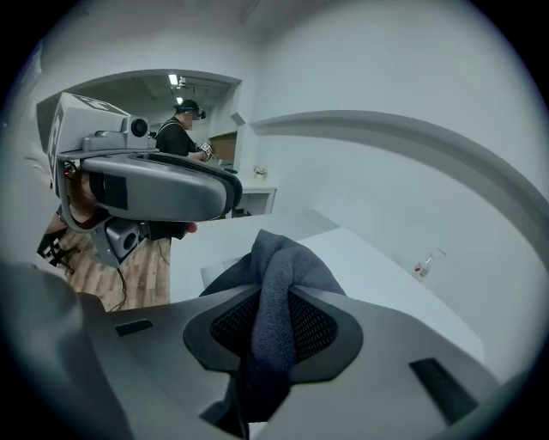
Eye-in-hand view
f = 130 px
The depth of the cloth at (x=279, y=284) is 0.099 metres.
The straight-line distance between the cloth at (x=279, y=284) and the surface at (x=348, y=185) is 0.896 metres.
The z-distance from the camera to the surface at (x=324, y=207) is 0.983 metres.
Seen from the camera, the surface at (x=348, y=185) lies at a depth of 0.792 metres.
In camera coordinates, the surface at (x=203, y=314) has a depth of 0.057 metres.
